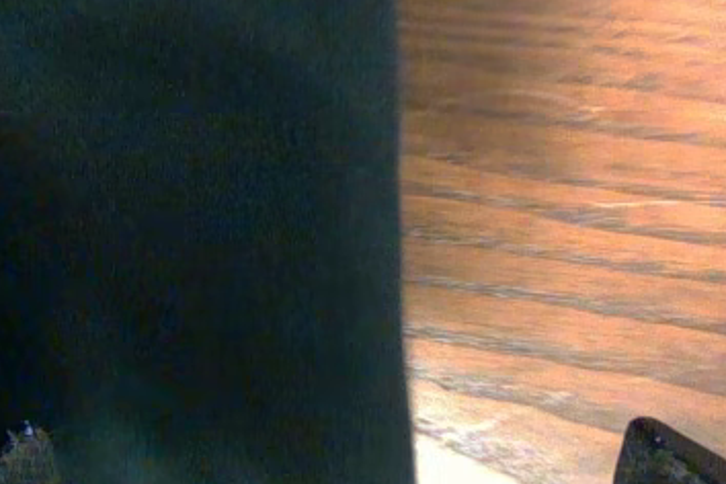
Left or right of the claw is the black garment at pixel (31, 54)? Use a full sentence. Relative to the end effector, the black garment falls on the left.
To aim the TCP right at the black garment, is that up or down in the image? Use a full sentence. In the wrist camera frame, the gripper points at the black garment by going up.
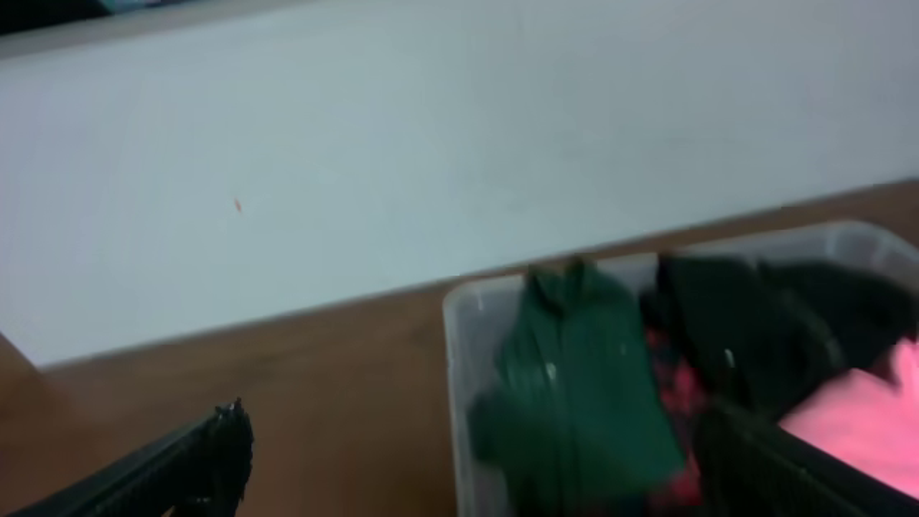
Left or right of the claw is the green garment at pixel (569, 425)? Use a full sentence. Relative to the end effector, the green garment at pixel (569, 425) falls on the right.
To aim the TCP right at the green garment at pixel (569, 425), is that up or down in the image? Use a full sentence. In the wrist camera frame, the gripper points at the green garment at pixel (569, 425) by going down.
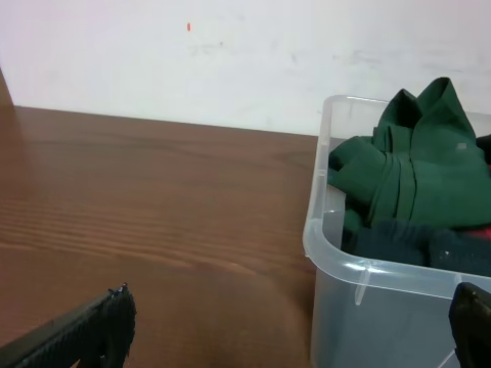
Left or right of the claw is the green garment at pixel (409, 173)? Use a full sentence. Relative to the end effector, the green garment falls on the right.
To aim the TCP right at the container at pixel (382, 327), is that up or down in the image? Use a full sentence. In the wrist camera frame, the gripper points at the container by going down.
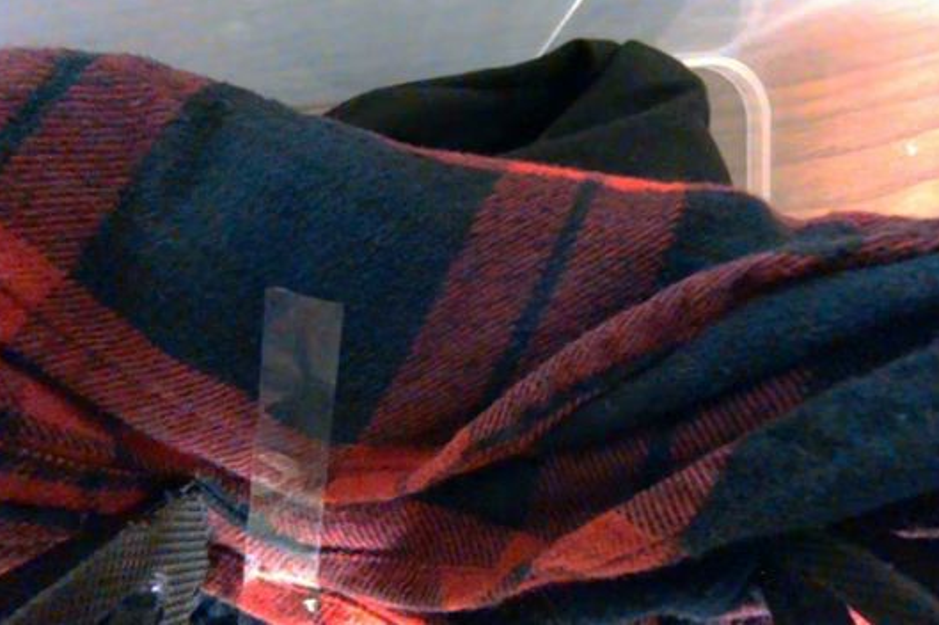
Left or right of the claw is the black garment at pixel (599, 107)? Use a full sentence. Relative to the end effector, the black garment at pixel (599, 107) falls on the right.
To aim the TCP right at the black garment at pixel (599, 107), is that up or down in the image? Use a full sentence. In the wrist camera frame, the gripper points at the black garment at pixel (599, 107) by going up.
